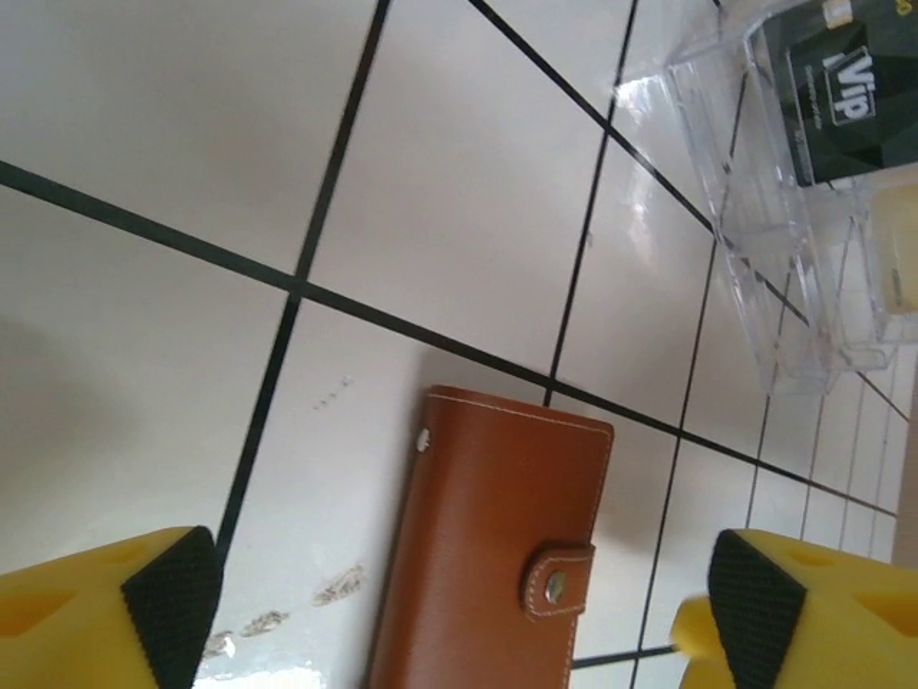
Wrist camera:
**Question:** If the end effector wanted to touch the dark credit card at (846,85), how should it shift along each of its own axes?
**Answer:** Go 6.6 in right, 2.6 in up and 7.9 in forward.

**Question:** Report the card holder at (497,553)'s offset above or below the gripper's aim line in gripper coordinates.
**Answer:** The gripper's vertical error to the card holder at (497,553), expressed in its own frame, is 2.0 in down.

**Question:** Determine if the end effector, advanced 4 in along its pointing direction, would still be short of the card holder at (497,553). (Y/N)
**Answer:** N.

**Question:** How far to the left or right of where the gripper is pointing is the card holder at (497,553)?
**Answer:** Close to 0.4 in right.

